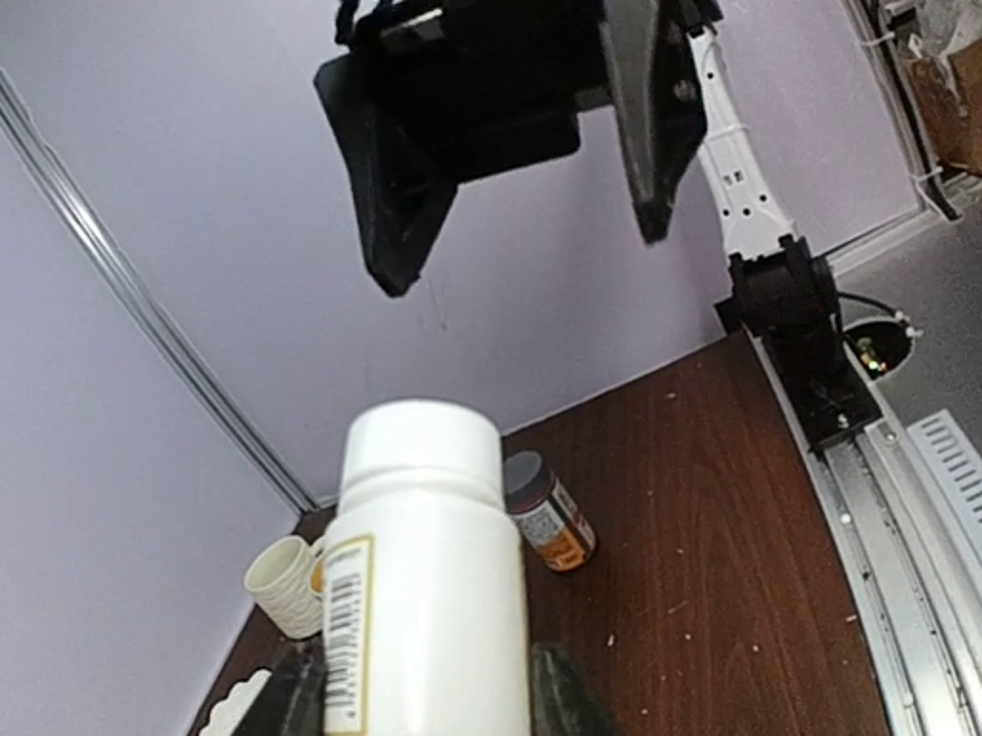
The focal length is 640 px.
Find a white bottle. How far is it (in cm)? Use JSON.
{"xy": [423, 562], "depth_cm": 8.9}
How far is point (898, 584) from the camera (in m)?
0.32
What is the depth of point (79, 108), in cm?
81.9
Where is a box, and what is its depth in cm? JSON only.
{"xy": [961, 125], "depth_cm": 55.1}
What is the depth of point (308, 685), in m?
0.08
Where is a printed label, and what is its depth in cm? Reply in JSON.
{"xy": [350, 562], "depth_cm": 9.2}
